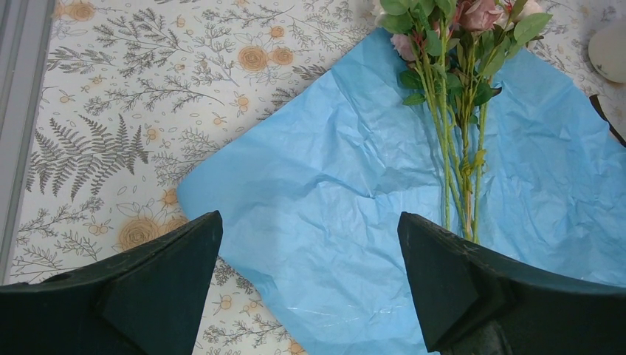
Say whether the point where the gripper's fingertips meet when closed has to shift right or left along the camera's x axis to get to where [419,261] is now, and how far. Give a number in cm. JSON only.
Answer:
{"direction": "right", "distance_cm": 4.2}

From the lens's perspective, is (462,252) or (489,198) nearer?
(462,252)

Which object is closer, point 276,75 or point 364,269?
point 364,269

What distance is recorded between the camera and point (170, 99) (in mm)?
392

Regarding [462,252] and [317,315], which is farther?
[317,315]

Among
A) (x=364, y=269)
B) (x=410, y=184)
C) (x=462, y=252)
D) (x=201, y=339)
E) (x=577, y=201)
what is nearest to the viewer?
(x=462, y=252)

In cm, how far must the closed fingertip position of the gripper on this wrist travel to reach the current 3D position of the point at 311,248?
22.2

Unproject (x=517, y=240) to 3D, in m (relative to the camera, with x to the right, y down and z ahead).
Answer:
(0.274, 0.080, 0.425)

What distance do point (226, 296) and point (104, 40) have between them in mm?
350

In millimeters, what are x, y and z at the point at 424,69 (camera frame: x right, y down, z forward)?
(147, -150, 424)

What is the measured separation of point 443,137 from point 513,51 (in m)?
0.180

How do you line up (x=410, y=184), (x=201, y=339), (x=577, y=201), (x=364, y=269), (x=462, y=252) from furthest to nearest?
(x=577, y=201)
(x=410, y=184)
(x=364, y=269)
(x=201, y=339)
(x=462, y=252)

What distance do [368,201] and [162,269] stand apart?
12.39 inches

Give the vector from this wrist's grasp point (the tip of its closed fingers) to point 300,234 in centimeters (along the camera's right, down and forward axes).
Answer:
(-1.4, 4.2, 21.1)

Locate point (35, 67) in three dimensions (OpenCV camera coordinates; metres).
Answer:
(-0.332, -0.135, 0.374)

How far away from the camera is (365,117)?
1.416ft

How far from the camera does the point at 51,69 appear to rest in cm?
37.5

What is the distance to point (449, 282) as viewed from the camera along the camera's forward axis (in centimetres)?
9.5

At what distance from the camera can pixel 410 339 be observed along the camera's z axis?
372mm

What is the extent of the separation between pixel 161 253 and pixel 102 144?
34.4 cm

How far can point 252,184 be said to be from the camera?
36.0 cm

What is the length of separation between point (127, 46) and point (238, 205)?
10.10 inches

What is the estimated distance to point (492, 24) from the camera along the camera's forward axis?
16.80 inches

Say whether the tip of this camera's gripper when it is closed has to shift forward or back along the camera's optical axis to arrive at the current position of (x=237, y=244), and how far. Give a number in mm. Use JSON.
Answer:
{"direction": "forward", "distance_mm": 184}

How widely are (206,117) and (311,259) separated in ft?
0.709

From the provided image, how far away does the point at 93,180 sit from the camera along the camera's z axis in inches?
13.92

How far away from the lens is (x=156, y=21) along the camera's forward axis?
0.415 meters
